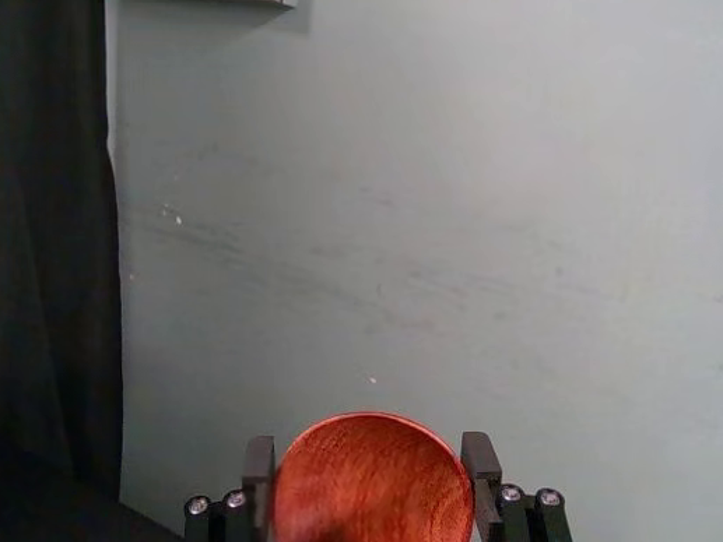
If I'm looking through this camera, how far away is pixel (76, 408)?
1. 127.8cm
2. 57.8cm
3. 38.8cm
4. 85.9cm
4

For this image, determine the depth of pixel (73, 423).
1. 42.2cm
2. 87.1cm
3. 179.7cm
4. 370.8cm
2

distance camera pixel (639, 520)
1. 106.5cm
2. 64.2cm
2

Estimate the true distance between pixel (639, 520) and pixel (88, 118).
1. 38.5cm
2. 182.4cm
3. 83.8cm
3

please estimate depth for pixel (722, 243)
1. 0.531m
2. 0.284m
1

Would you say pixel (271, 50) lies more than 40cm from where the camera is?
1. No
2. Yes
2

